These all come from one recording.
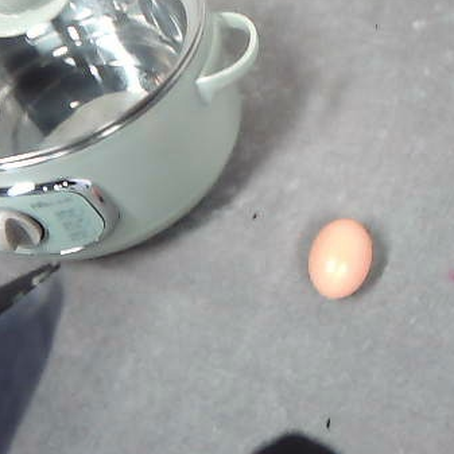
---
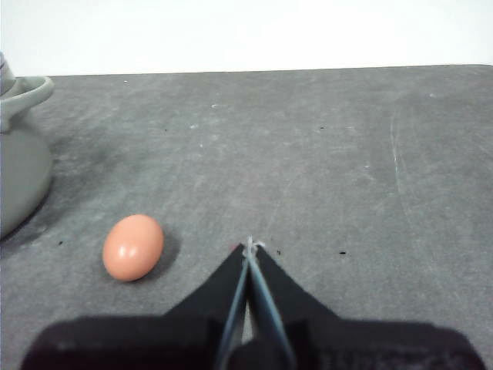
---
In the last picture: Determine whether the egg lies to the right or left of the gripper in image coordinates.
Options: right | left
left
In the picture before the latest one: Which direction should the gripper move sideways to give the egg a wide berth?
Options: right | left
left
